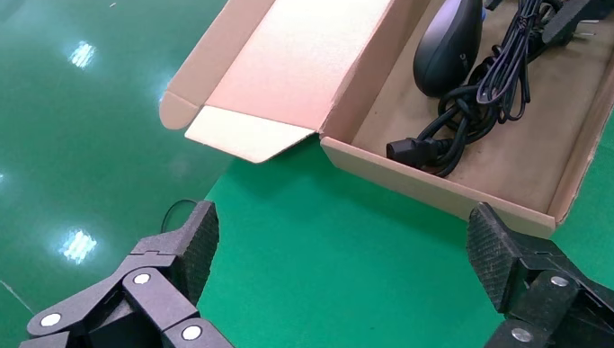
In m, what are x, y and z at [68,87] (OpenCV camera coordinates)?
(-0.295, -0.107, 0.498)

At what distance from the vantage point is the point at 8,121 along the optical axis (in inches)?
19.90

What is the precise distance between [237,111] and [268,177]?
83 millimetres

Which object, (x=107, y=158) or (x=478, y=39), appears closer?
(x=478, y=39)

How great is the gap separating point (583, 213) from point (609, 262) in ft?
0.124

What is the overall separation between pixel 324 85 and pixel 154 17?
0.260 metres

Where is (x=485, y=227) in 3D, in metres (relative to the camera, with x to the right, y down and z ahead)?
(0.065, 0.019, 0.139)

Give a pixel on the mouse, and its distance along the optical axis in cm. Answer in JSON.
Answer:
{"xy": [447, 37], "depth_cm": 31.5}

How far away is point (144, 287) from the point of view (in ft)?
0.335

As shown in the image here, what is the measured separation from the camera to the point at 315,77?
39.1 centimetres

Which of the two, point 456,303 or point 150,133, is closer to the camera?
point 456,303

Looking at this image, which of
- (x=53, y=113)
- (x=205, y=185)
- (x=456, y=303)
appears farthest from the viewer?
(x=53, y=113)

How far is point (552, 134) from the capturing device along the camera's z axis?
309mm

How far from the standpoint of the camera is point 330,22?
413mm

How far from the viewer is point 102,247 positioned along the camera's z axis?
1.307ft

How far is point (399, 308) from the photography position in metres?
0.293

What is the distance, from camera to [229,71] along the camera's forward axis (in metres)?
0.428

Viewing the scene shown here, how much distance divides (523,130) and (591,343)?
0.257 m
